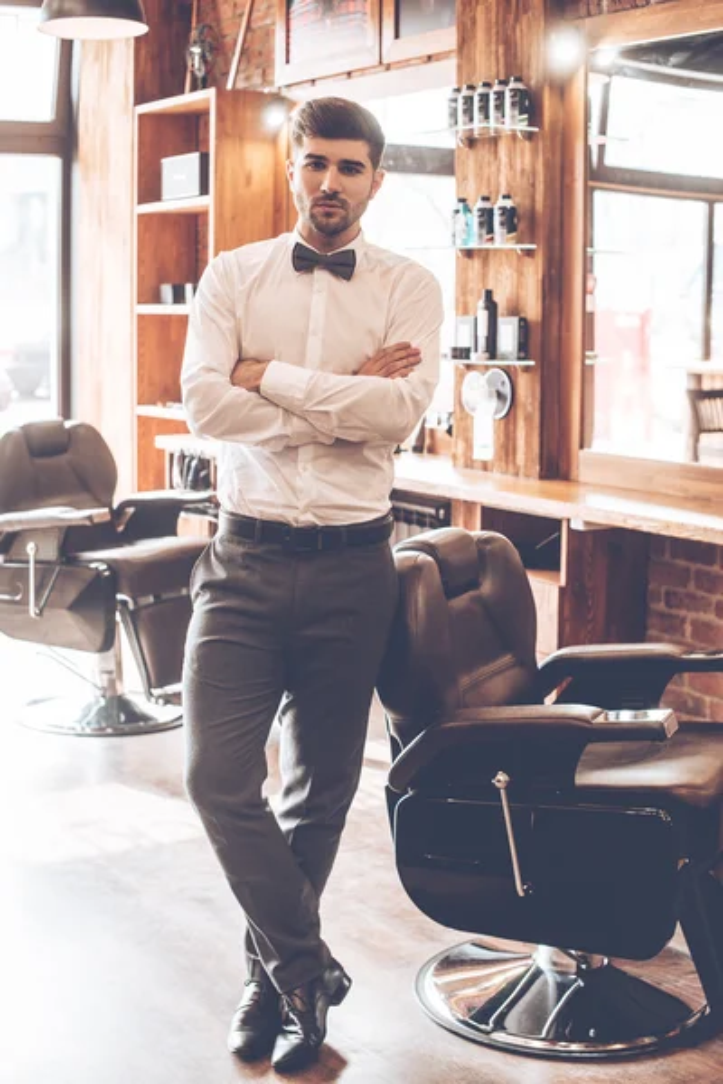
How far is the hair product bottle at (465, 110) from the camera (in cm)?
517.2
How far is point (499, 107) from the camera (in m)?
5.027
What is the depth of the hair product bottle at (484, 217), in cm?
514.6
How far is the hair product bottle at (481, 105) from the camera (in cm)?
510.2
